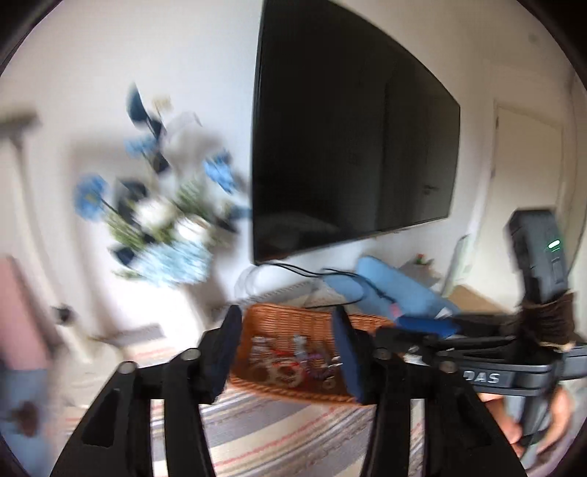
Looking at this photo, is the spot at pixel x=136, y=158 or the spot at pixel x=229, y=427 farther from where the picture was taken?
spot at pixel x=136, y=158

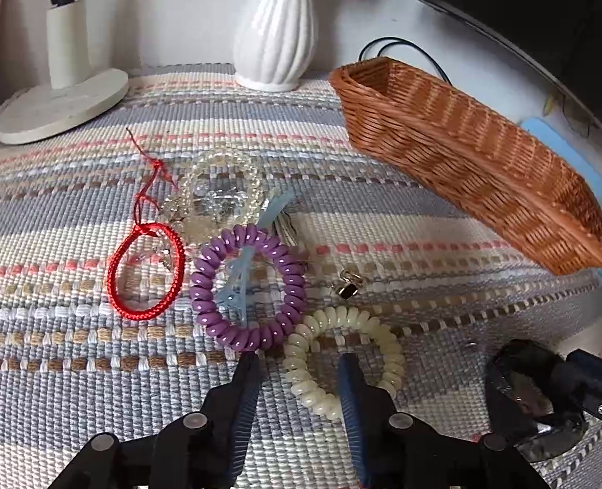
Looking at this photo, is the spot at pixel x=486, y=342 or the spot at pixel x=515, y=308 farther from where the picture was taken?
spot at pixel x=515, y=308

